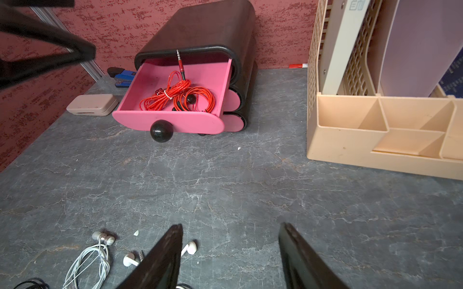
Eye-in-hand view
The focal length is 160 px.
Measured sideways from the fingers, the position of the black knob near 161,131 is 92 mm to the left.
Projected onto the approach axis, the distance from the fingertips to the black knob near 161,131 comes to 140 mm.
